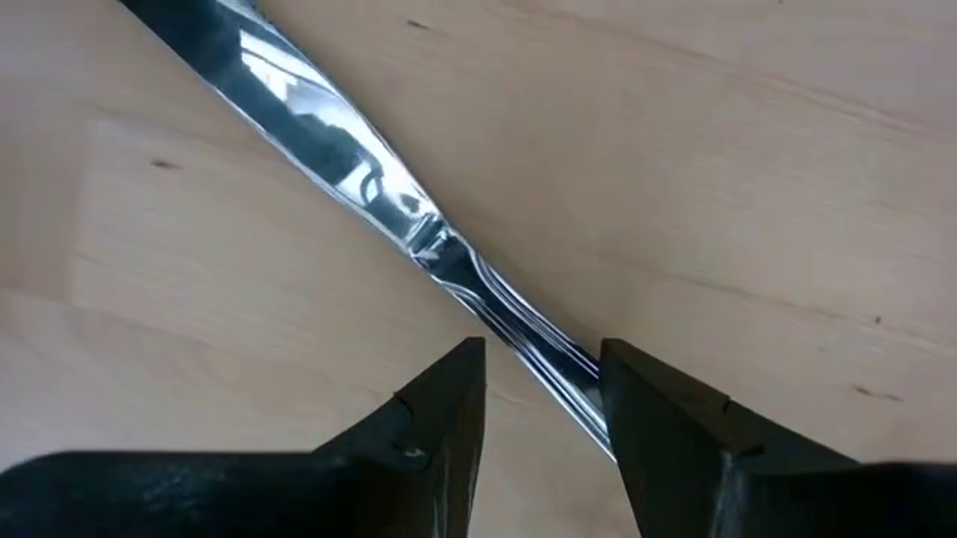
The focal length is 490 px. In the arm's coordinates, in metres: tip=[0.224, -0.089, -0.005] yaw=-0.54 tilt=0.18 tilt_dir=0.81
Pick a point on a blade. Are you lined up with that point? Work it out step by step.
Blade: pixel (269, 75)
Spot straight below the gripper: (526, 355)
Error right in the picture ≈ -0.056 m
Error up in the picture ≈ 0.062 m
Picture right, in the arm's axes = (cos(yaw), sin(yaw)) = (cos(-0.54), sin(-0.54)) = (0.858, -0.514)
Picture up, in the arm's axes = (-sin(yaw), cos(yaw)) = (0.514, 0.858)
Move = error right * picture right + error up * picture up = -0.056 * (0.858, -0.514) + 0.062 * (0.514, 0.858) = (-0.016, 0.082) m
New position = tip + move = (0.224, -0.089) + (-0.016, 0.082) = (0.208, -0.007) m
Length of the move = sqrt((-0.016)^2 + 0.082^2) = 0.084 m
Lined up (within 0.02 m)? 0.084 >= 0.02, so no
